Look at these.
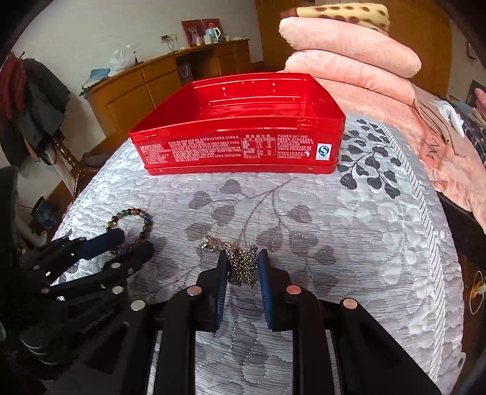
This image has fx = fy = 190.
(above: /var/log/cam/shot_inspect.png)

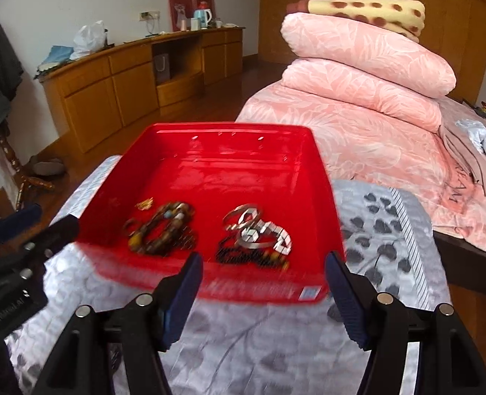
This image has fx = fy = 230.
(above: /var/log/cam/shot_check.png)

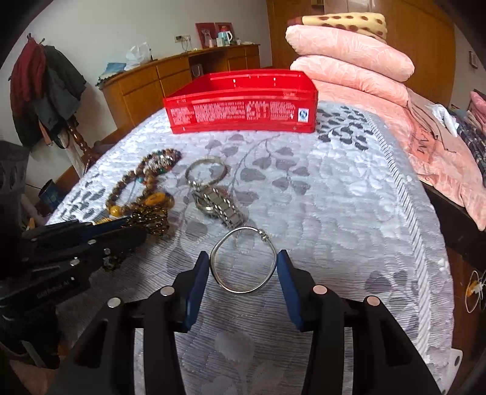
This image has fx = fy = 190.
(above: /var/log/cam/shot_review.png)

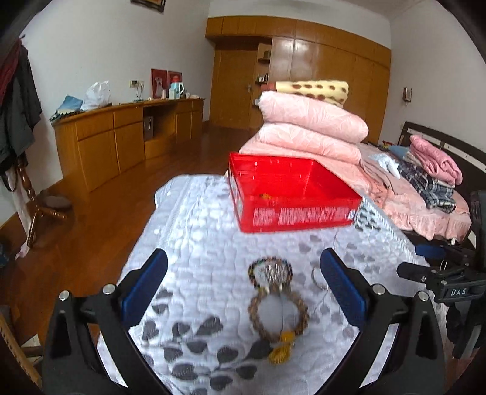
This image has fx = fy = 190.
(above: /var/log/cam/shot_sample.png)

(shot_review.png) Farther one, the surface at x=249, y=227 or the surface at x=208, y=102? Looks like the surface at x=208, y=102.
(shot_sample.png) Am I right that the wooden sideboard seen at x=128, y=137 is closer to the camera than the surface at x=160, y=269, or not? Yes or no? no
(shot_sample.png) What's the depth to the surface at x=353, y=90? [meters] Maybe 2.514 metres.
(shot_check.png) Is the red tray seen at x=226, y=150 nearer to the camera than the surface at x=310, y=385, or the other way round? Looks like the surface at x=310, y=385.
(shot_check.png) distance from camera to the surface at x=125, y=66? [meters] It's about 1.225 metres away.
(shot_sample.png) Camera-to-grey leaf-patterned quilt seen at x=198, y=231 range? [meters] I'd say 0.296 metres.
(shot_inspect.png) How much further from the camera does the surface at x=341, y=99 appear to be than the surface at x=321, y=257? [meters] 0.369 metres.
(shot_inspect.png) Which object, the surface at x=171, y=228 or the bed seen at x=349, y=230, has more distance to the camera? the surface at x=171, y=228
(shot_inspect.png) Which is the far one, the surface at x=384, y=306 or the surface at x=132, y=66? My answer is the surface at x=132, y=66.
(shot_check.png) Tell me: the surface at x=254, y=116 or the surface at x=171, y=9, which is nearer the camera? The surface at x=254, y=116.
